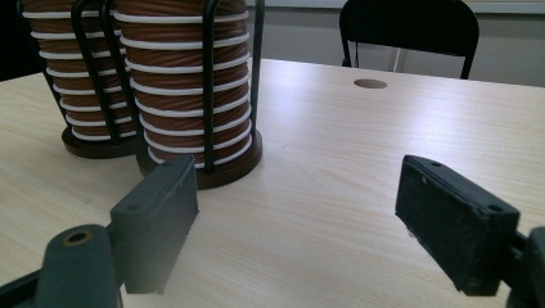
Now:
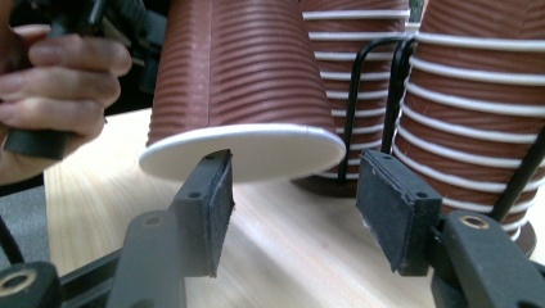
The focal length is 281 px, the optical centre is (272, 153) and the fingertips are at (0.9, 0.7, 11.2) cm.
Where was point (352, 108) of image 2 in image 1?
[93, 69]
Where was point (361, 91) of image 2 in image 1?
[96, 51]
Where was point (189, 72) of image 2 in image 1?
out of view
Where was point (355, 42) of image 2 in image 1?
[68, 2]
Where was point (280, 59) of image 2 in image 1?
out of view
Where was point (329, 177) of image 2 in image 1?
[95, 140]
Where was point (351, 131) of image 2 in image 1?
[103, 91]
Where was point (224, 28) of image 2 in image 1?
out of view
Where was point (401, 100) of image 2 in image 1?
[125, 54]
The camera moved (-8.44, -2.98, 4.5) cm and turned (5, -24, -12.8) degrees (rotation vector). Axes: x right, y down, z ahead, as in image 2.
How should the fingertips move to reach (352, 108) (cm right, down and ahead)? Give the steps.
Match in image 1: (93, 69)
Lens distortion: small
With the camera's turn undone = (93, 69) rotated by (-5, 24, 12.8) degrees = (247, 85)
Parallax in x = 247 − 352 = -105 px
Pixels from centre = 247 − 272 = -25 px
Depth = (focal length × move right − pixels from centre × move ahead) ÷ parallax = (281 × (-8.44) − (-25) × 4.5) ÷ (-105) = (-2371.64 − (-112.5)) ÷ (-105) = -2259.14 ÷ (-105) = 21.5 cm
Right of the camera = (x − centre x) × depth ÷ focal length = (352 − 272) × 21.5 ÷ 281 = 6.1 cm
Down from the camera = (y − centre y) × depth ÷ focal length = (108 − 153) × 21.5 ÷ 281 = -3.4 cm
Offset = (right, down, depth) − fingertips = (6.1, -3.4, 21.5) − (0.9, 0.7, 11.2) = (5.2, -4.1, 10.3) cm
Between the fingers? no
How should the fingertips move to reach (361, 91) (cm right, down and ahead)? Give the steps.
Match in image 1: (96, 51)
Lens distortion: small
With the camera's turn undone = (96, 51) rotated by (-5, 24, 12.8) degrees = (253, 71)
Parallax in x = 253 − 361 = -108 px
Pixels from centre = 253 − 272 = -19 px
Depth = (focal length × move right − pixels from centre × move ahead) ÷ parallax = (281 × (-8.44) − (-19) × 4.5) ÷ (-108) = (-2371.64 − (-85.5)) ÷ (-108) = -2286.14 ÷ (-108) = 21.2 cm
Right of the camera = (x − centre x) × depth ÷ focal length = (361 − 272) × 21.2 ÷ 281 = 6.7 cm
Down from the camera = (y − centre y) × depth ÷ focal length = (91 − 153) × 21.2 ÷ 281 = -4.7 cm
Offset = (right, down, depth) − fingertips = (6.7, -4.7, 21.2) − (0.9, 0.7, 11.2) = (5.8, -5.4, 10.0) cm
Between the fingers? no
